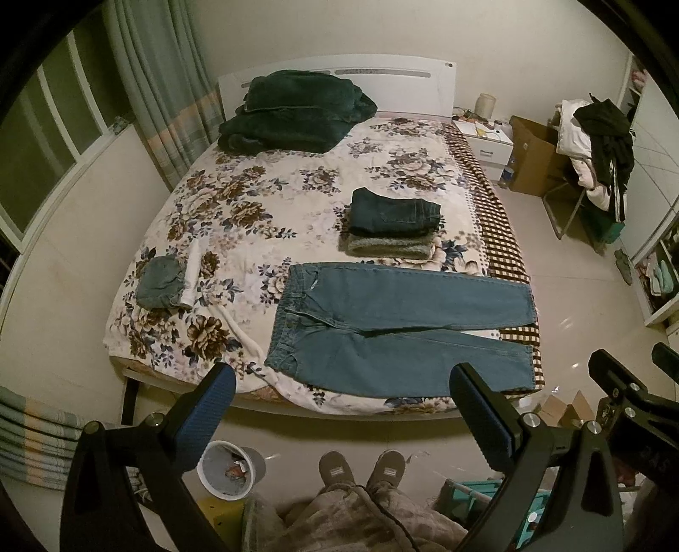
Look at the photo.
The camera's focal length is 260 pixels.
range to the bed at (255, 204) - 116 centimeters
